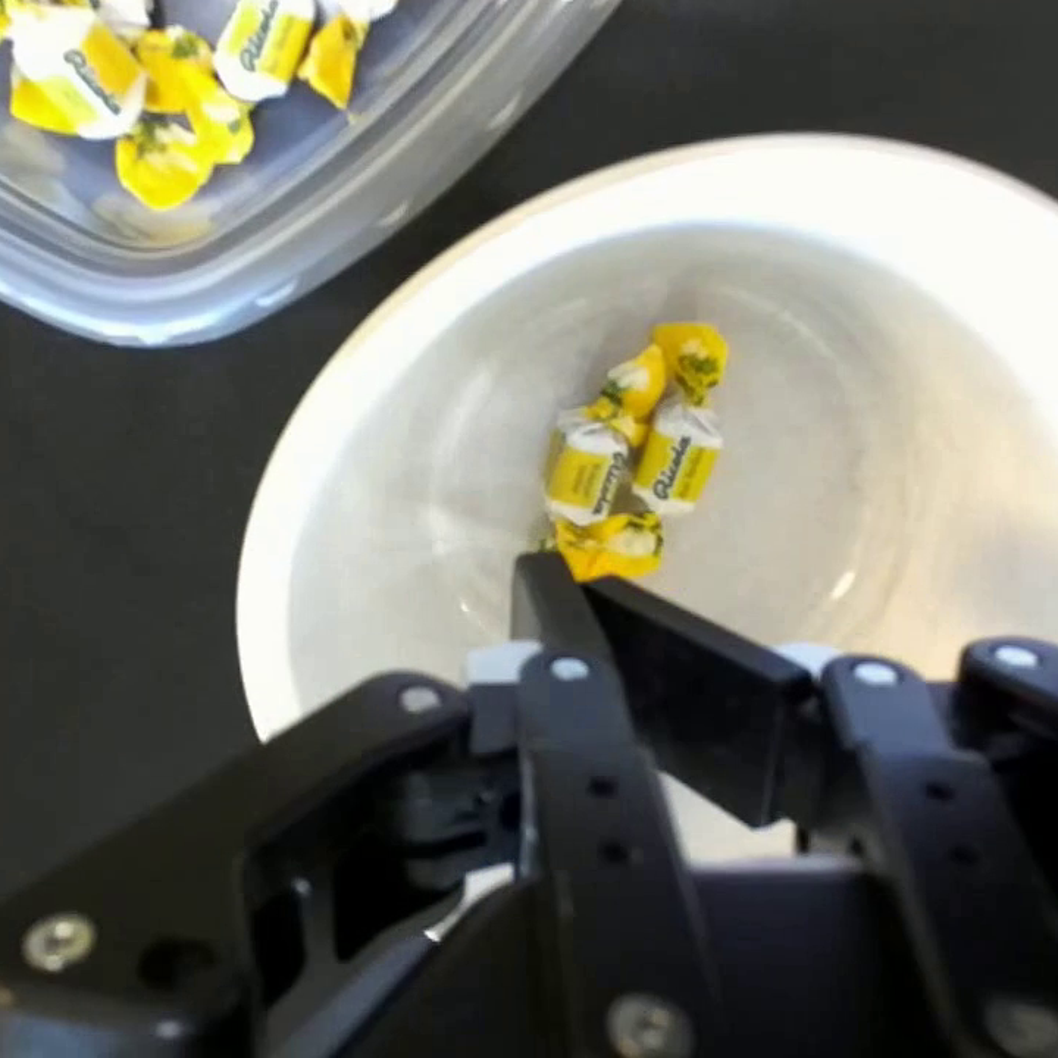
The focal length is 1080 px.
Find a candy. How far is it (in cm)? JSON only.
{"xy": [682, 438], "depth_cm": 22.1}
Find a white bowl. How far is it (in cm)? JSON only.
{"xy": [969, 490], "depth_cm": 21.1}
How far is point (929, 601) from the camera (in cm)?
22.8
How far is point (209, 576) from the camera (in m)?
0.266
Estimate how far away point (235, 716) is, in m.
0.281
